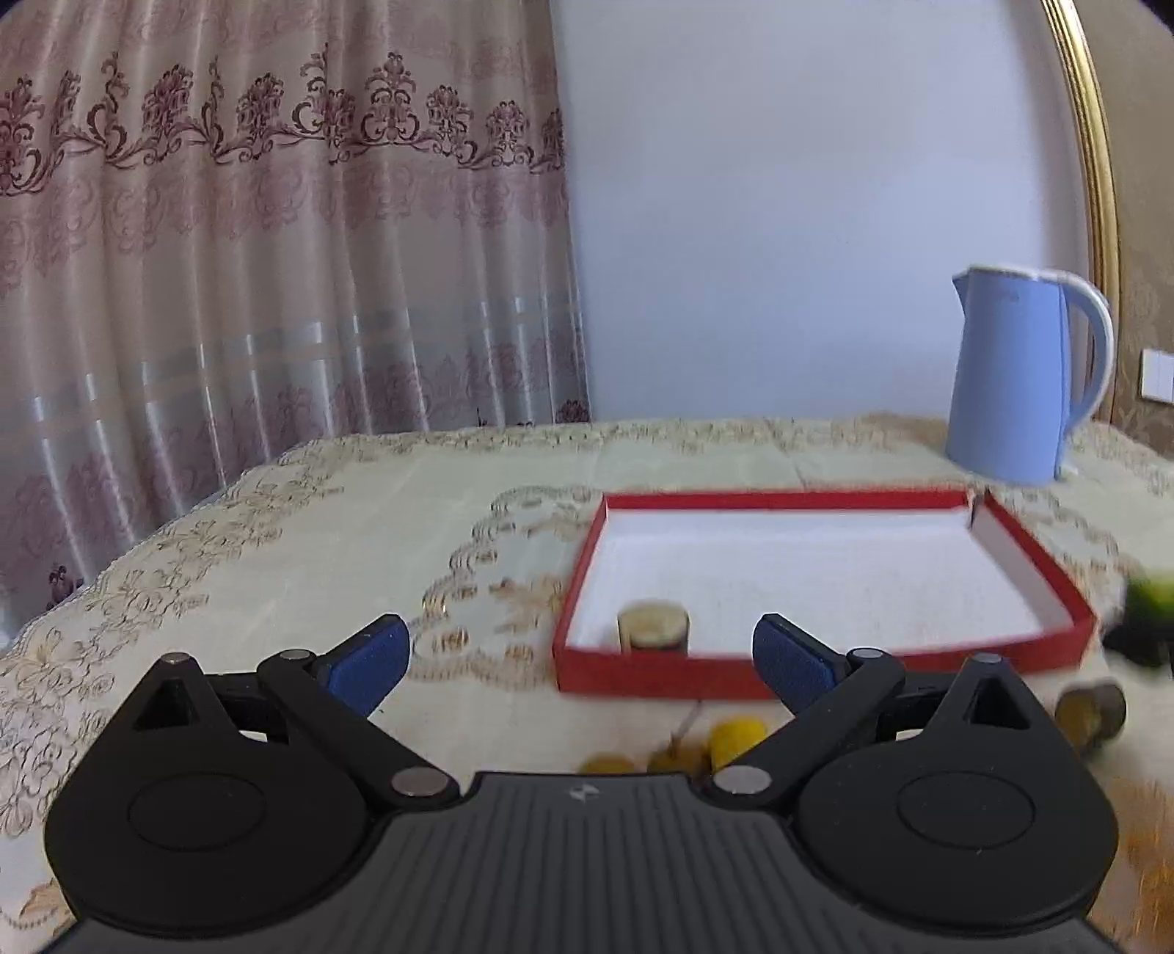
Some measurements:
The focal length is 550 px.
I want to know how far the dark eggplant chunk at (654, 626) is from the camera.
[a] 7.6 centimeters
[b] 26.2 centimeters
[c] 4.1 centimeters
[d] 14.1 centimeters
b
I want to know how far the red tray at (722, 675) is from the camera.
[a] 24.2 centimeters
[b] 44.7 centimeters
a
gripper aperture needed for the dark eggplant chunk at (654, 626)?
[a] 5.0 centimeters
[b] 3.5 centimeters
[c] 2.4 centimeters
b
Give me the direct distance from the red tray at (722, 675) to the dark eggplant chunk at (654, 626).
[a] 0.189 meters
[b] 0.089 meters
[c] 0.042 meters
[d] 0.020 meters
c
